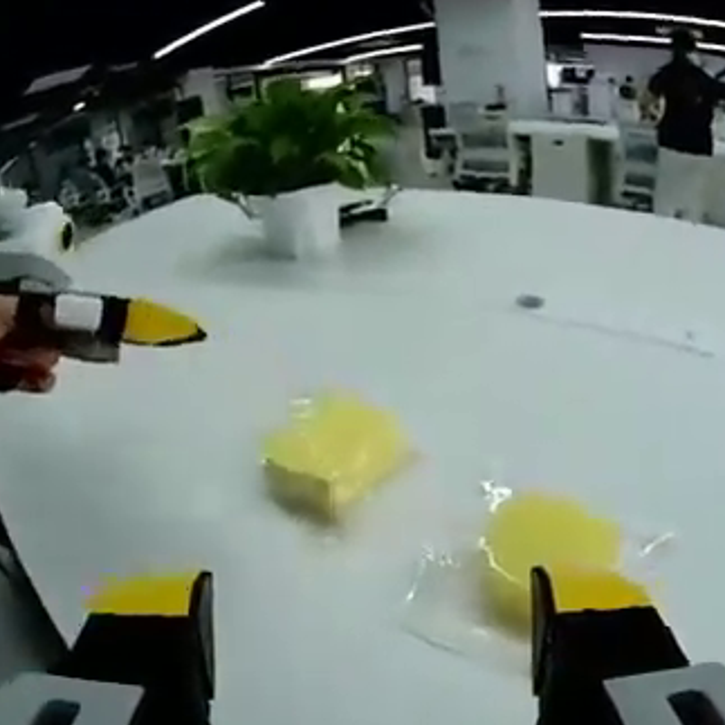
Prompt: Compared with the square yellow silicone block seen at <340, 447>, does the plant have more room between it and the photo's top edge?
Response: No.

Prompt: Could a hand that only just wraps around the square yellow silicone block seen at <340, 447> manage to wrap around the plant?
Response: No.

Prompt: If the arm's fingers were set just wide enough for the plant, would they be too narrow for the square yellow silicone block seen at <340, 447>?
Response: No.

